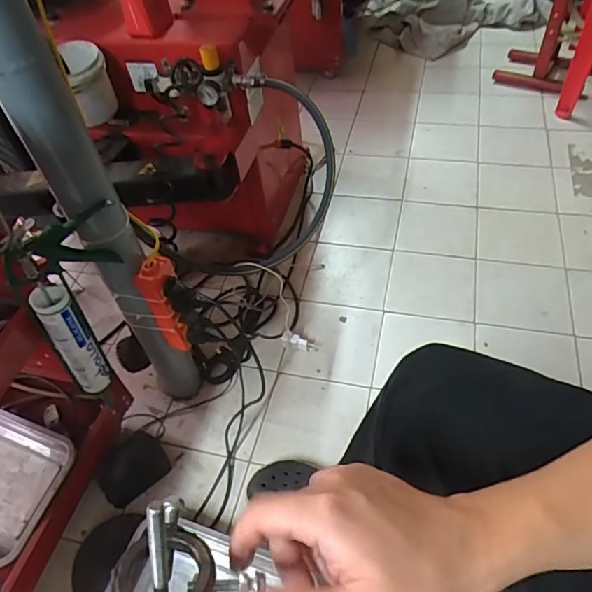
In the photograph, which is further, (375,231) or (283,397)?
(375,231)

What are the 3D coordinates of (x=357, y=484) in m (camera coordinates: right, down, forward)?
(0.033, 0.100, 0.259)

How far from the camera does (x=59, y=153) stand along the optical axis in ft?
1.965

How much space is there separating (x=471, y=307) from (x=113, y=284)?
30.94 inches

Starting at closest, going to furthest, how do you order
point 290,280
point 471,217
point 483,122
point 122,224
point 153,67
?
point 122,224 → point 153,67 → point 290,280 → point 471,217 → point 483,122

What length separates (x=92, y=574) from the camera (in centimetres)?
81.4

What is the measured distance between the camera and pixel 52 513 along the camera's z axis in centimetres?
82.7

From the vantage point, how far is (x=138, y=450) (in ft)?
3.099

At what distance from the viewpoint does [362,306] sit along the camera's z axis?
1.156m

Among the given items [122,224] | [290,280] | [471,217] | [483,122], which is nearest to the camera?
[122,224]

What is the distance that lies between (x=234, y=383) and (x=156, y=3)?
0.797 m

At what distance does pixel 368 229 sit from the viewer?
1345 millimetres

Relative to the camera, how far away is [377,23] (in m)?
2.354

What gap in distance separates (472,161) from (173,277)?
1.117 meters

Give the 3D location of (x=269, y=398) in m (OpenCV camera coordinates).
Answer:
(-0.057, 0.215, 1.022)

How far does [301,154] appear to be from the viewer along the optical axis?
1.566 metres

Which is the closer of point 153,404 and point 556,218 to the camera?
point 153,404

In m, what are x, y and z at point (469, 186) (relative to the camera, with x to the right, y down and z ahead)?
(0.513, -0.325, 1.443)

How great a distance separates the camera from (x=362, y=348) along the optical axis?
3.549ft

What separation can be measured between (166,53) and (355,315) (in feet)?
2.215

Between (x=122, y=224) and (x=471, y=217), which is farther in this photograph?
(x=471, y=217)

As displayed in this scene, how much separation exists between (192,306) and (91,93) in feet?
1.700

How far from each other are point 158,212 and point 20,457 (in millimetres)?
532
